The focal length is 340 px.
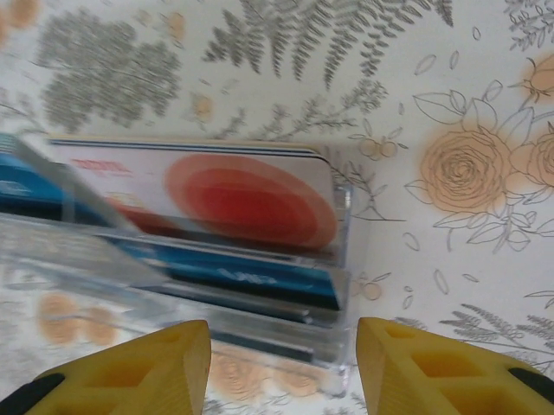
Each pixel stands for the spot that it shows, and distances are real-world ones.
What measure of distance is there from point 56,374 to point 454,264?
0.17m

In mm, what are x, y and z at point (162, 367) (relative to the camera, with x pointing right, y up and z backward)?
(-23, -32, -66)

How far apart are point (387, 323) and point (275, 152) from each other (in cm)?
5.0

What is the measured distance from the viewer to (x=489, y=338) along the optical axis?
0.16 meters

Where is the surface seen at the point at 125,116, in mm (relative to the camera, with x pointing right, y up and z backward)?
(-106, 62, -230)

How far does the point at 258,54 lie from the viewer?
0.655 feet

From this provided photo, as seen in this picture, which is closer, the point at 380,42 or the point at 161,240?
the point at 161,240

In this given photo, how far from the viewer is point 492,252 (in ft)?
0.54

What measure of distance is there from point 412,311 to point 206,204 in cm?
12.8

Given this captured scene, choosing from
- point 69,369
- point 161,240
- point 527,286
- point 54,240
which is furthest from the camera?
point 54,240

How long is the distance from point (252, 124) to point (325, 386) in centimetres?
15.7

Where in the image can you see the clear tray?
(343,216)

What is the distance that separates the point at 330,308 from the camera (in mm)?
129

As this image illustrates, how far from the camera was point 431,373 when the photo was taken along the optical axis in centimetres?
7.3

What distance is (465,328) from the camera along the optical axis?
168mm

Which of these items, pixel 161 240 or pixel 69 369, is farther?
pixel 161 240

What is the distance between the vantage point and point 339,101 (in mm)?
185

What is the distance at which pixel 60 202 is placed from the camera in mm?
127
